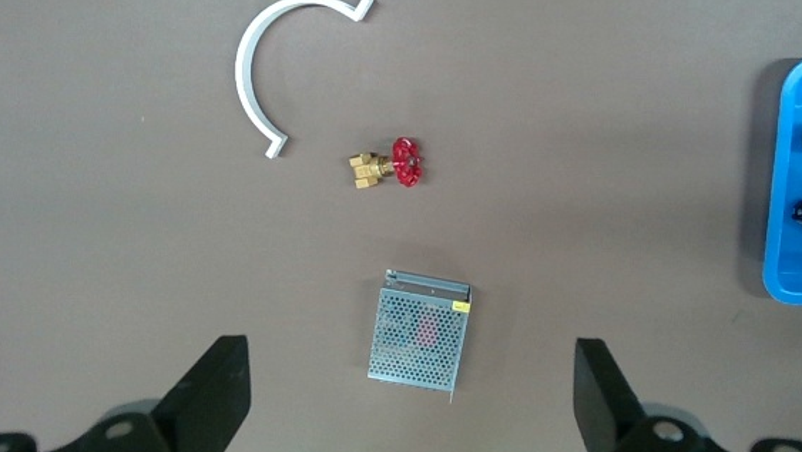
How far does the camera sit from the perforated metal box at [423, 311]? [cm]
60.4 centimetres.
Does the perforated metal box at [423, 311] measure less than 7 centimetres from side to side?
No.
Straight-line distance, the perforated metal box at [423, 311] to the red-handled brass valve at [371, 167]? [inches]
6.6 inches.
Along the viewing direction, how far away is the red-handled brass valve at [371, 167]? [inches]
23.1 inches.
